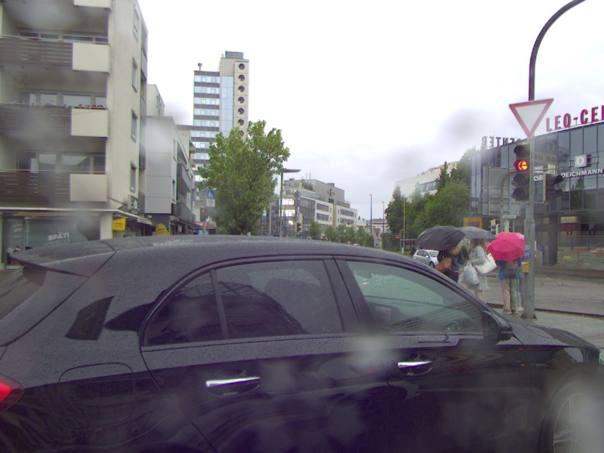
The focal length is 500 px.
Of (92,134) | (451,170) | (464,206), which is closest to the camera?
(92,134)

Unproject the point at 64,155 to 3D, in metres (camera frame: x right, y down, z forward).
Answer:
(-13.45, -3.86, 27.70)

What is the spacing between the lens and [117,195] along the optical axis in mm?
23724

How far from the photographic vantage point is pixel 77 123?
21.4m

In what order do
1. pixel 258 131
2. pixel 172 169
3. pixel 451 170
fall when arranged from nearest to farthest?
pixel 258 131 < pixel 172 169 < pixel 451 170

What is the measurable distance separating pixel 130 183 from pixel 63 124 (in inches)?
242

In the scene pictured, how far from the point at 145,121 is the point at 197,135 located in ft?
46.0

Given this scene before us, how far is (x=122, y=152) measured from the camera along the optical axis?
24765 mm

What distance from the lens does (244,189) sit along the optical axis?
30.6 meters

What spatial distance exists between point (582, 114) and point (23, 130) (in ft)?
70.0

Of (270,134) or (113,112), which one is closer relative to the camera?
(113,112)

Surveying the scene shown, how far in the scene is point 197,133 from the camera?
19434 millimetres

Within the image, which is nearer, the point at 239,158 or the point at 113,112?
the point at 113,112

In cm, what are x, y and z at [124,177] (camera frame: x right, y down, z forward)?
(-920, -241, 2543)

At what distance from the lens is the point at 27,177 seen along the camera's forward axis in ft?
69.0

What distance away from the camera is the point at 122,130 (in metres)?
24.9

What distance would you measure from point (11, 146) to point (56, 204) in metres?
4.14

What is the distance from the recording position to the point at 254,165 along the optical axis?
33.6m

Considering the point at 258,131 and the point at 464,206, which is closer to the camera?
the point at 258,131

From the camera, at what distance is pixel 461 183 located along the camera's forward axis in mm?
68912

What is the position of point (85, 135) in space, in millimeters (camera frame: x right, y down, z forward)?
(-9927, -3996, 22412)

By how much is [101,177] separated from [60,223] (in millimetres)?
2692

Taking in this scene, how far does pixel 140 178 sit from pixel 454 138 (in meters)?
25.0
